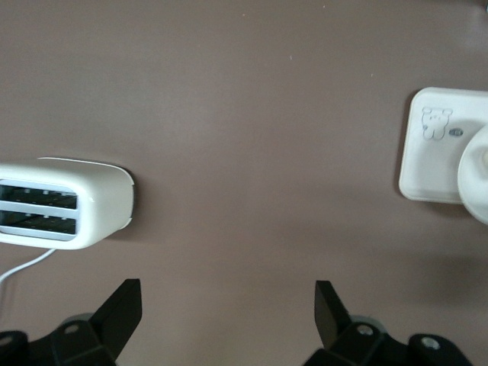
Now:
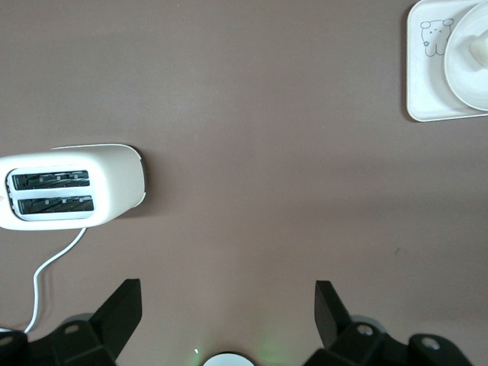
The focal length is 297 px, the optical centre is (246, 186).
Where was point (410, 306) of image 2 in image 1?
out of view
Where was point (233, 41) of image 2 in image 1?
[245, 89]
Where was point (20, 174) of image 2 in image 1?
[6, 185]
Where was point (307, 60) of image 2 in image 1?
[313, 120]
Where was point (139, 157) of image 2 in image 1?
[132, 182]
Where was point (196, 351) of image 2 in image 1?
out of view
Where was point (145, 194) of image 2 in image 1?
[131, 219]
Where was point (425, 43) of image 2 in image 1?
[424, 127]
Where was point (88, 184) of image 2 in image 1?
[74, 205]
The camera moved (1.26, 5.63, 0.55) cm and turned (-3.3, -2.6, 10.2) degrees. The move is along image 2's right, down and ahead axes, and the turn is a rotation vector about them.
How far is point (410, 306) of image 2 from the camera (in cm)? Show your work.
In image 1: out of view, so can't triangulate
Estimated depth ~ 66.6 cm
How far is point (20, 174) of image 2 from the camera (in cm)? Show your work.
In image 1: (6, 185)
Lens distortion: small
With the camera's turn undone = (6, 185) rotated by (3.3, 2.6, -10.2) degrees = (30, 208)
Parallax in y = 208 - 174 = 34 px
Pixels from centre = 208 - 186 = 22 px
Depth = (focal length * move down - pixels from centre * move ahead) / parallax = (297 * 5.63 - 22 * 0.55) / 34 = (1672.11 - 12.1) / 34 = 1660.01 / 34 = 48.8 cm
